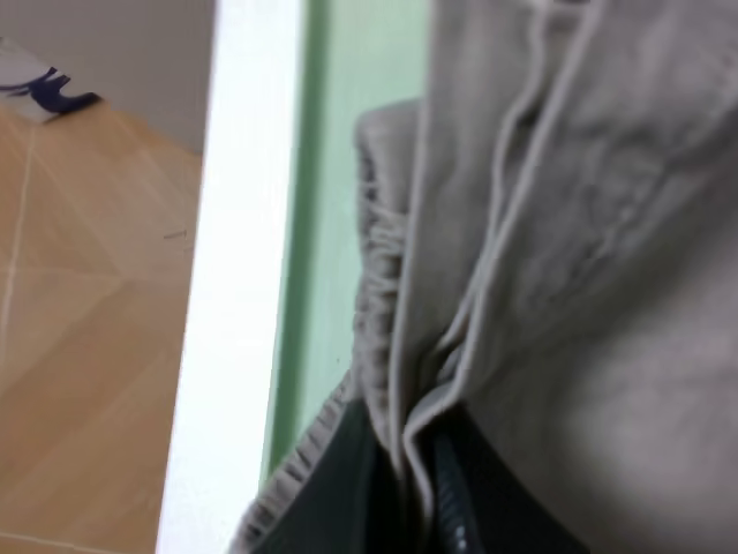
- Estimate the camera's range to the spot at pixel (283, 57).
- Around 23.5 cm.
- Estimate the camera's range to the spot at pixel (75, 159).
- Around 101.0 cm.
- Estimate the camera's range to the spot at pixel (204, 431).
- Around 22.6 cm.
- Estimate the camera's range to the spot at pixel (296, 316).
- Around 23.5 cm.
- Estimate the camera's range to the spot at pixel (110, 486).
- Around 93.1 cm.
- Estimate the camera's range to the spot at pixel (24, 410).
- Around 97.3 cm.
